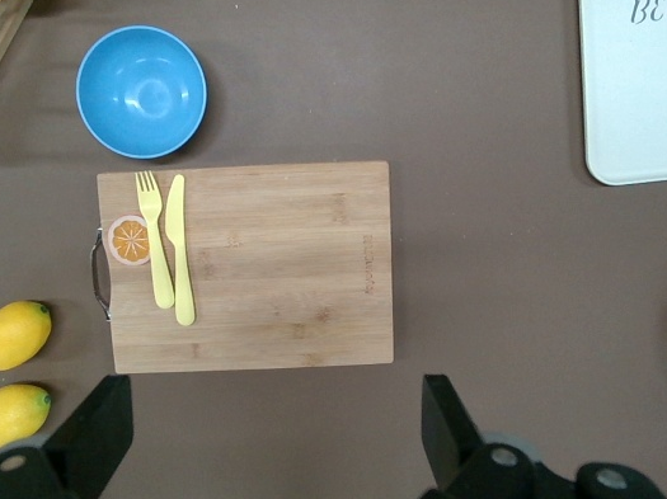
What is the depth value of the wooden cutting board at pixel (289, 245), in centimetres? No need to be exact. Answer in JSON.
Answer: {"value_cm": 56}
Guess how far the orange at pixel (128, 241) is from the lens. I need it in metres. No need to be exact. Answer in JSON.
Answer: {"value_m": 0.56}
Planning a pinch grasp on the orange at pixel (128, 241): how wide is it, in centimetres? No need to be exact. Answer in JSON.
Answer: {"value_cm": 5}
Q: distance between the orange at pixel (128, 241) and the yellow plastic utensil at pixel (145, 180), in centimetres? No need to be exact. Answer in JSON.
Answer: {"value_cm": 7}
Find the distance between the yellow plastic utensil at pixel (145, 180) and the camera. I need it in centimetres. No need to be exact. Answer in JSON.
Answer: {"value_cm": 55}
